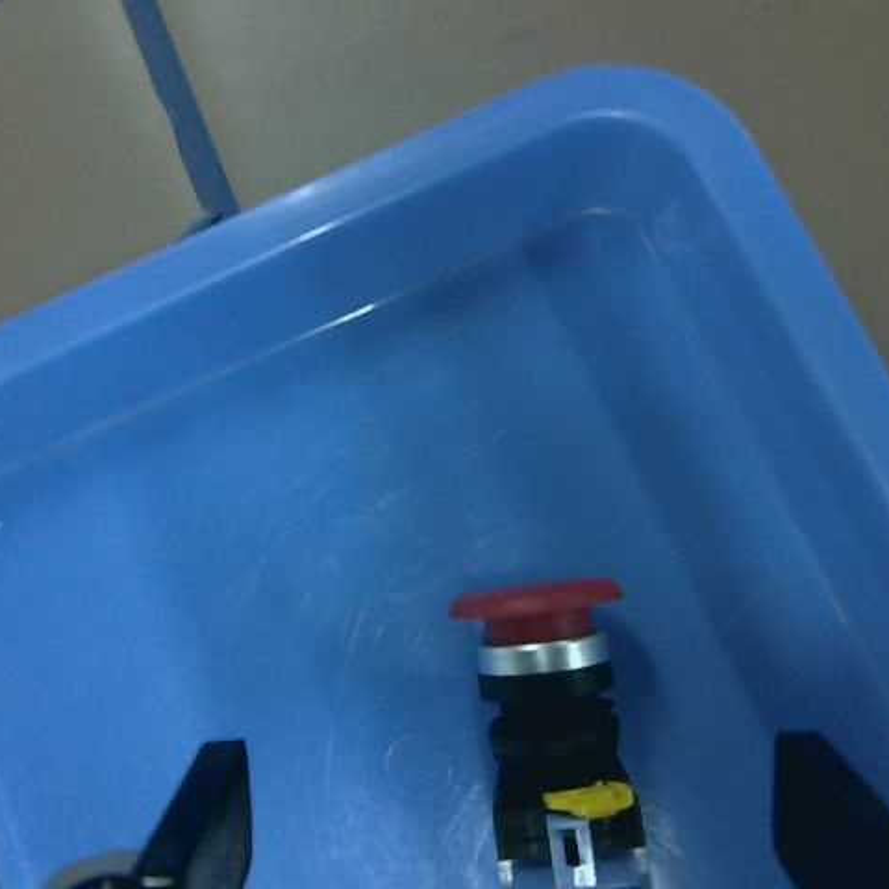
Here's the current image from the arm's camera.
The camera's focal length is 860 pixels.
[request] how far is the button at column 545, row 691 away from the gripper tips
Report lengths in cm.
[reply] 2.1 centimetres.
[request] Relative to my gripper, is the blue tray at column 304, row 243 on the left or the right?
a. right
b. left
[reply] b.
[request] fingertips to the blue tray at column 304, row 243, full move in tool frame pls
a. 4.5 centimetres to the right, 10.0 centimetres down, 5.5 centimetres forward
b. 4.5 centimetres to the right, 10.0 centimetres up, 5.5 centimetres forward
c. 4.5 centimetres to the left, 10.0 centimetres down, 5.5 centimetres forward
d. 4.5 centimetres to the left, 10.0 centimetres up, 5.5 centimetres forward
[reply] d.
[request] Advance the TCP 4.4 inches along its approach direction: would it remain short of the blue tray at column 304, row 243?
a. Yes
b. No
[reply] b.
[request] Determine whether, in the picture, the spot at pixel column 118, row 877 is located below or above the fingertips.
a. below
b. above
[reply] a.
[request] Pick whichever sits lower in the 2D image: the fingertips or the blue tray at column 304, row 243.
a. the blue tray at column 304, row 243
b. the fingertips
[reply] b.
